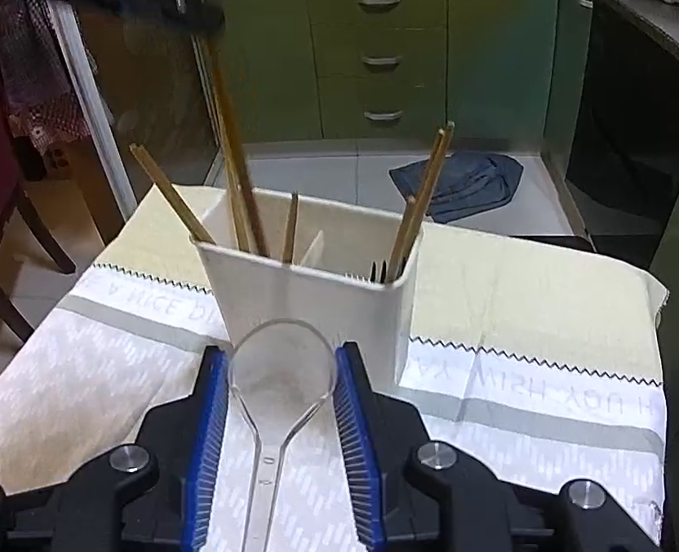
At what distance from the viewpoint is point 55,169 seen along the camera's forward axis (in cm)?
200.1

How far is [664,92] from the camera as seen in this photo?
89.6 cm

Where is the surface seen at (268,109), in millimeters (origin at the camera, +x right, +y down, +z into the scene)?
(-260, -629, 1821)

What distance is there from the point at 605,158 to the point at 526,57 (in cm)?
53.0

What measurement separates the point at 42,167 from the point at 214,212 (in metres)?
2.179

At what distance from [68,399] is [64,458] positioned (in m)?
0.064

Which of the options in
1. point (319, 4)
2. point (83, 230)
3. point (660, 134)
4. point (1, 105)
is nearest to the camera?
point (660, 134)

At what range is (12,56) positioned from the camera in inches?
40.13

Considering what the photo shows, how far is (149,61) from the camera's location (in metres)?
1.307

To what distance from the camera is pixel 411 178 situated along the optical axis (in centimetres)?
183.0

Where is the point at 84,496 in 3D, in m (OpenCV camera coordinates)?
(-0.039, 0.036, 0.067)

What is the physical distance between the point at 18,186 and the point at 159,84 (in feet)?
1.784

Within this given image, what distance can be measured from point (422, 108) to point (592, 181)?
2.281 ft

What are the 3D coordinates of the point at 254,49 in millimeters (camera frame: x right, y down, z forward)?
(-286, -797, 1628)

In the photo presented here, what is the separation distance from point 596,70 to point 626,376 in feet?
3.895

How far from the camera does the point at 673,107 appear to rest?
0.867 metres

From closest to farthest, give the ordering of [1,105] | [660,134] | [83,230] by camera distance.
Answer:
[660,134] < [1,105] < [83,230]

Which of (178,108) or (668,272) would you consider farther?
(178,108)

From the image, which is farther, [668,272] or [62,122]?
[62,122]

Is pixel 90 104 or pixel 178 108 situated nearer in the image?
pixel 90 104

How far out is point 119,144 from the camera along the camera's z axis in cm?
115.8

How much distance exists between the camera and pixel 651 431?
1.155 ft

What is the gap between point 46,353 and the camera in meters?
0.449
